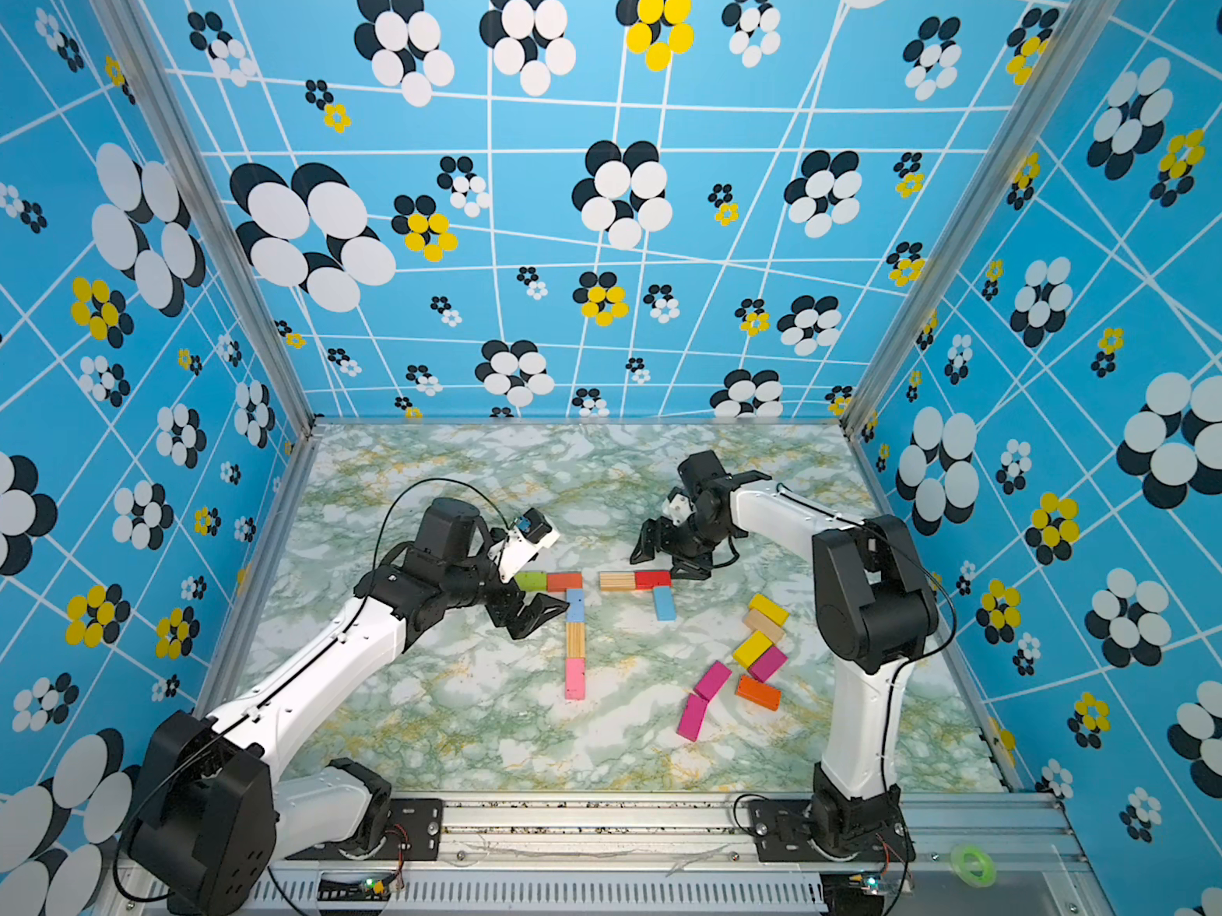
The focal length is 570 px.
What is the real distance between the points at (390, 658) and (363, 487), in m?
0.611
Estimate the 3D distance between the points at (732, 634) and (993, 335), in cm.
61.5
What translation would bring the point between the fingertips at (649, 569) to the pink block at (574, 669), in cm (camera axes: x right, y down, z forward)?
-13.4, 13.9, -9.8
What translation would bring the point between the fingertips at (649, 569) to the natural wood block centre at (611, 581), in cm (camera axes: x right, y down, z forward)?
-6.6, 2.1, -0.2
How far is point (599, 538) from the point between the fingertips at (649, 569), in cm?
11.0
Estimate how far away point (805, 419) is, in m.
1.229
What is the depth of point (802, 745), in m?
0.823
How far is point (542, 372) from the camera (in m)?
1.181
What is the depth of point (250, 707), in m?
0.449
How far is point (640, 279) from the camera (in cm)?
102.4
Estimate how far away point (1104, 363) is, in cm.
71.0
